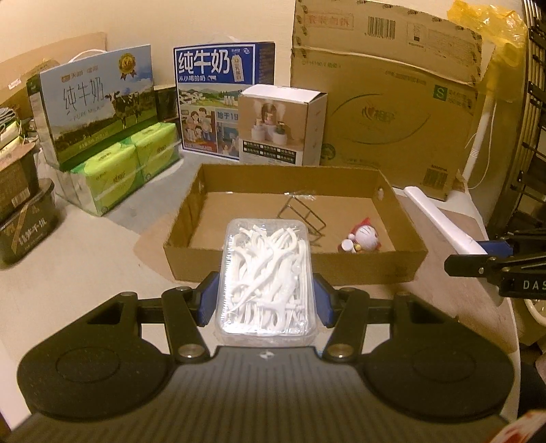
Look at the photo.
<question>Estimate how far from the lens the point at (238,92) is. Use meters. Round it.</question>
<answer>0.50 meters</answer>
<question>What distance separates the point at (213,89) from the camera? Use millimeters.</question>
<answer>515 millimeters</answer>
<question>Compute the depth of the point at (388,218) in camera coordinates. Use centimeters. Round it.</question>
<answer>41 centimeters</answer>
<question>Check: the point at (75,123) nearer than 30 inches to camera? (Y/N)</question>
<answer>Y</answer>
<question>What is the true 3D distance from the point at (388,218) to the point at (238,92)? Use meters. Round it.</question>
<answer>0.39 meters</answer>
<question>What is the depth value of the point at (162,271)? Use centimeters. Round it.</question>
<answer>33 centimeters</answer>
